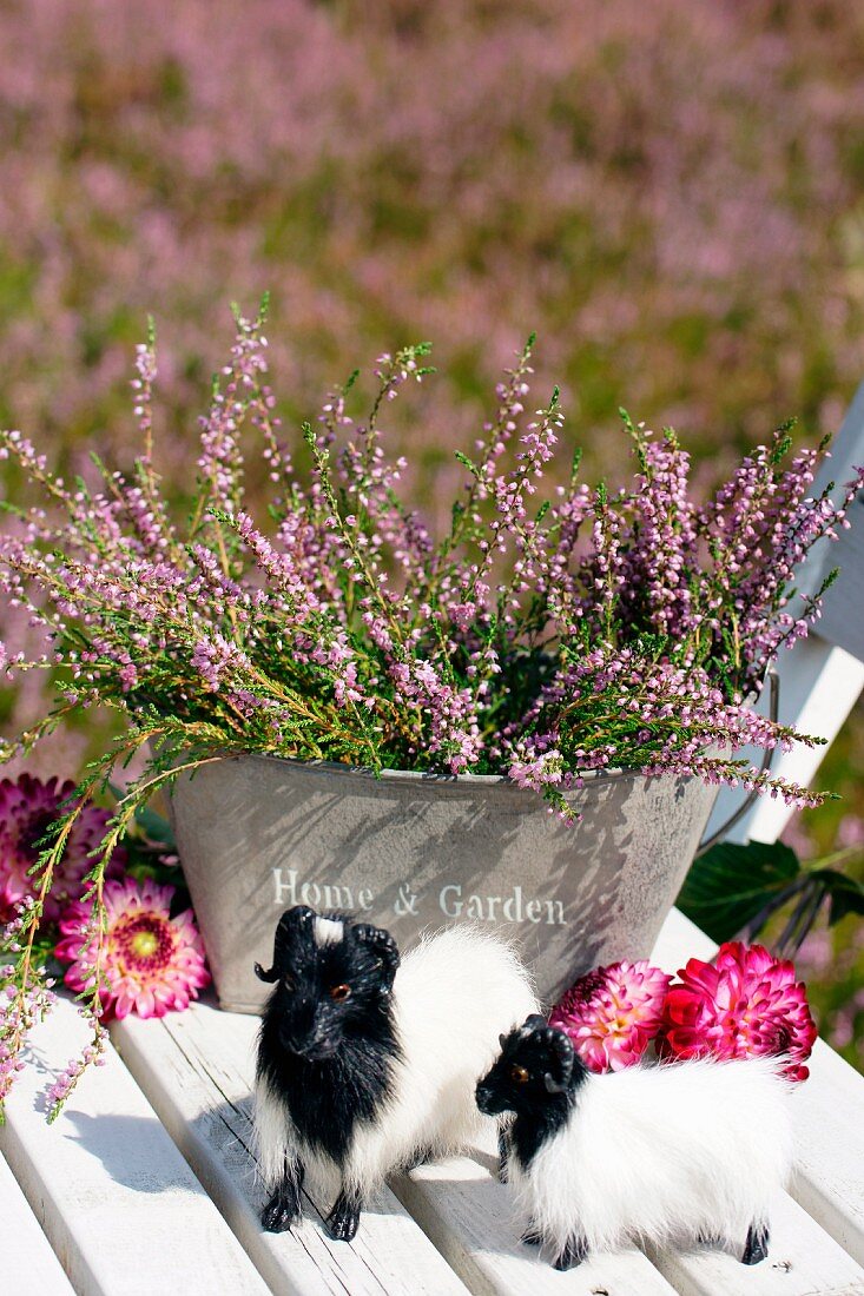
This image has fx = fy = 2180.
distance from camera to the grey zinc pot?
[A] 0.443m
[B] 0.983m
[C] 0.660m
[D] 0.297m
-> [B]
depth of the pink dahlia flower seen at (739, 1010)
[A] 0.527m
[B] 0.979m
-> [B]
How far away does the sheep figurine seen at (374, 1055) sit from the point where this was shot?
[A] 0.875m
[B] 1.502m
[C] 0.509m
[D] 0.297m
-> [A]
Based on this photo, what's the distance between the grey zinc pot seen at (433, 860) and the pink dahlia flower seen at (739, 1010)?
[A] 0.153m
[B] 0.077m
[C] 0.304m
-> [A]
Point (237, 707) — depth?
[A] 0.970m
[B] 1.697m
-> [A]
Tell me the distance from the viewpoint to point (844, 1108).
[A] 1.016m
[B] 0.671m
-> [A]
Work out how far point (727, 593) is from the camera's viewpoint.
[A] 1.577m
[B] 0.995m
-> [B]
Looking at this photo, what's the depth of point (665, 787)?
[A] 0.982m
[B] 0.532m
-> [A]
